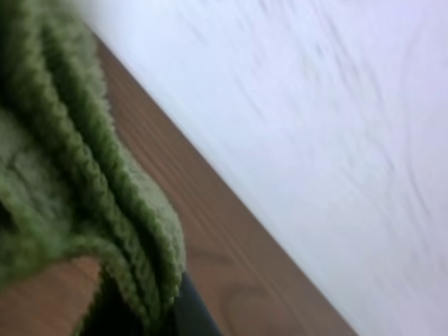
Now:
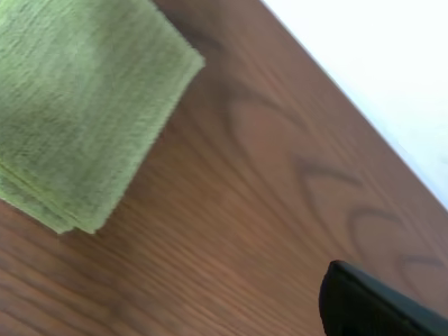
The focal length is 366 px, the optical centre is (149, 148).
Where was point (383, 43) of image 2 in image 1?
[248, 128]
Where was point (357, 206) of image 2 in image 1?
[229, 284]
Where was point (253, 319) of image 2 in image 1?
out of view
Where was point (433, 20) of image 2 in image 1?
[287, 114]
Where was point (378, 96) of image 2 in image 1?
[246, 174]
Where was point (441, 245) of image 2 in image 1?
[302, 309]
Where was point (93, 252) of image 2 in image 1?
out of view
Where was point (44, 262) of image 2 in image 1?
out of view
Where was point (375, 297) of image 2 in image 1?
on the gripper
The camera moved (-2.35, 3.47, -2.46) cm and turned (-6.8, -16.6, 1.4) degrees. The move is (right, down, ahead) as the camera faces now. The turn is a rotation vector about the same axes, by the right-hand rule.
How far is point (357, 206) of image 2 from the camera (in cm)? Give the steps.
In image 1: (229, 284)
Lens distortion: small
Without the rotation = (229, 284) rotated by (6.8, 16.6, -1.4) degrees = (349, 245)
Shift in y = 245 − 206 = 39 px
Pixels from centre = 245 − 148 = 97 px
Depth = (focal length × move down − pixels from centre × move ahead) / shift = (366 × 3.47 − 97 × (-2.46)) / 39 = (1270.02 − (-238.62)) / 39 = 1508.64 / 39 = 38.7 cm
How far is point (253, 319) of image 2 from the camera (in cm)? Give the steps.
In image 1: out of view, so can't triangulate
Depth by eye ≈ 30.9 cm
